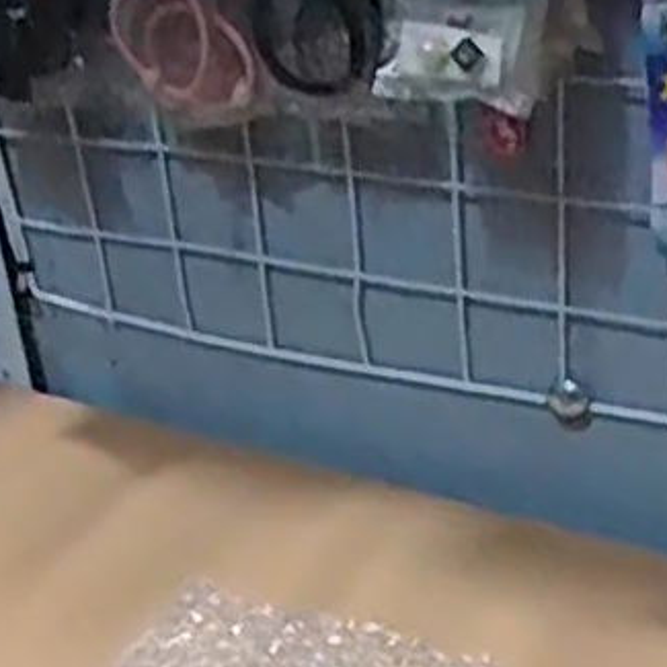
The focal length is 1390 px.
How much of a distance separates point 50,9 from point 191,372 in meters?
0.200

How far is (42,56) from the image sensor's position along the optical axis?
609 mm

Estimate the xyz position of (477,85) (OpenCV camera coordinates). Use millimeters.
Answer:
(47, -81, 454)

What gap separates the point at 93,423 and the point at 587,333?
264 millimetres

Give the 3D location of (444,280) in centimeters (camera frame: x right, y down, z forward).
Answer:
(4.7, -2.3, 59.0)

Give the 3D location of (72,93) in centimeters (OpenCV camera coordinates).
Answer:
(-11.6, -10.7, 62.5)

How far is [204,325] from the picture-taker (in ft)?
2.263

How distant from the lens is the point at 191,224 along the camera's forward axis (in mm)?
671

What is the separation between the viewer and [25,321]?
0.740 meters

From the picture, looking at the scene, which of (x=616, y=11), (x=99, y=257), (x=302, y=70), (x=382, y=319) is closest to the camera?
(x=616, y=11)

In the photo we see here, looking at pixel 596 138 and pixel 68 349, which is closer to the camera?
pixel 596 138

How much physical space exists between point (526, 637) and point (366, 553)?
9.1 centimetres

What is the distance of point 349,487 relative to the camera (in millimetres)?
665

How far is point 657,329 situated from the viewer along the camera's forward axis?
1.829ft

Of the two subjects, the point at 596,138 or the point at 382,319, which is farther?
the point at 382,319

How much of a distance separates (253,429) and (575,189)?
0.235 metres

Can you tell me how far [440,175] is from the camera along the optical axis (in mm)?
567

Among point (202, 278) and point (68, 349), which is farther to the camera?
point (68, 349)

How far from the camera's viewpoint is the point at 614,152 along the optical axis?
525mm

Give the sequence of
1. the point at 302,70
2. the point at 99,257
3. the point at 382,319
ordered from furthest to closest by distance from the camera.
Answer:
1. the point at 99,257
2. the point at 382,319
3. the point at 302,70

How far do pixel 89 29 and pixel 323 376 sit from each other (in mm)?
192

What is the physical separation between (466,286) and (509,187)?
4.9cm

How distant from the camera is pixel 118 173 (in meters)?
0.674
